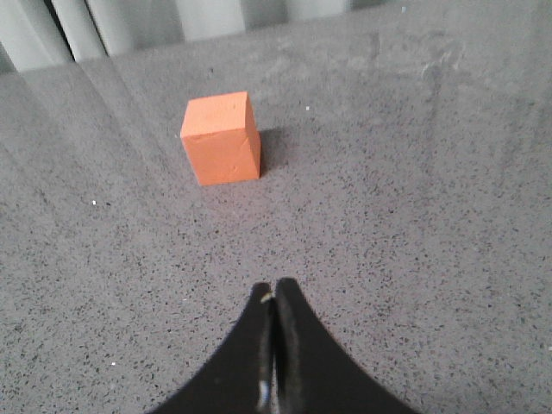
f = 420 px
<question>What's the sideways correction so the jaws line up with the cube seen at <219, 134>? Tell me briefly.</question>
<answer>It's 47 millimeters to the left.</answer>
<question>How far should I advance the hand so its fingertips are level with the cube seen at <219, 134>? Tell me briefly.</question>
<answer>Around 249 millimeters to go.</answer>
